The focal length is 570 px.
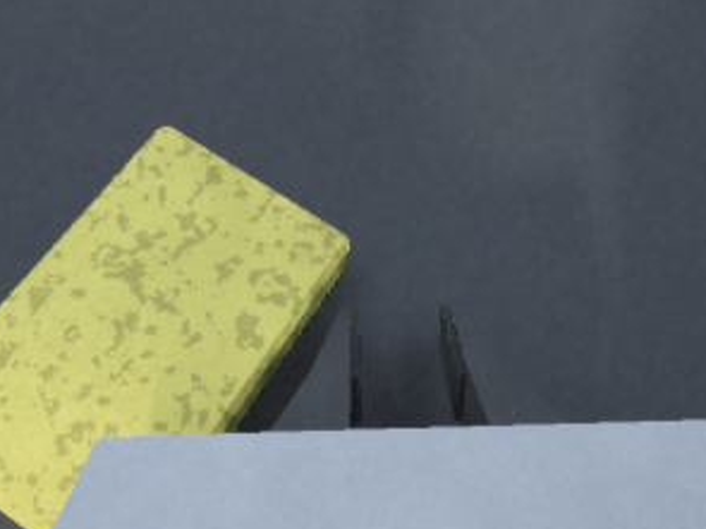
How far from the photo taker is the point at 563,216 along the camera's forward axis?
0.19 m

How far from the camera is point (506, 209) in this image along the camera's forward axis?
186mm

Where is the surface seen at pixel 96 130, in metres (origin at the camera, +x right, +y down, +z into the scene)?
(-0.083, -0.044, 0.185)

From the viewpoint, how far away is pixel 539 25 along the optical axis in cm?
21.1

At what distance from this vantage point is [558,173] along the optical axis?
19.2cm

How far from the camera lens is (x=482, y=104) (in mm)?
199

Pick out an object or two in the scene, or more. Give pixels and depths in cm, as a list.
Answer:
- sponge (130,329): 14.2 cm

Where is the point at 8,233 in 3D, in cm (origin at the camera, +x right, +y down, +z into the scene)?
(-10.3, -1.0, 17.3)

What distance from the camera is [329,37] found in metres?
0.20

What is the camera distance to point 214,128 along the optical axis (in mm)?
189

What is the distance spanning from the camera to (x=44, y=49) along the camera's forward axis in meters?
0.19
